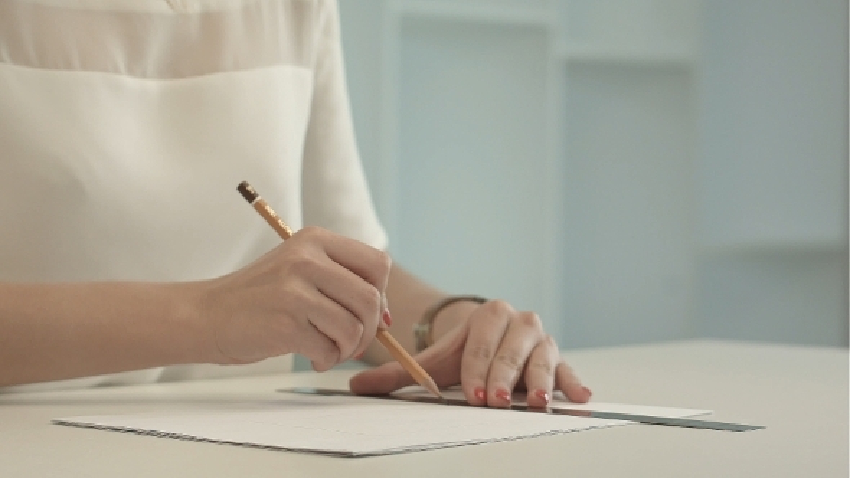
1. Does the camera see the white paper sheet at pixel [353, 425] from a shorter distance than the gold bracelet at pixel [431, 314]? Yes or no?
yes
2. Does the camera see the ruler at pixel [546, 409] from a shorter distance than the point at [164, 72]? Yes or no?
yes
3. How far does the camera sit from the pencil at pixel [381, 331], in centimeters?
Estimated at 104.8 centimeters.
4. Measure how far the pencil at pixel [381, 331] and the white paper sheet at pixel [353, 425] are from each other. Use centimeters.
Best guess: 15.8 centimeters.
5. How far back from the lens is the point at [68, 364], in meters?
That's 1.034 meters.
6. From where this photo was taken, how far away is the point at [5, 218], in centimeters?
About 114.5 centimeters.
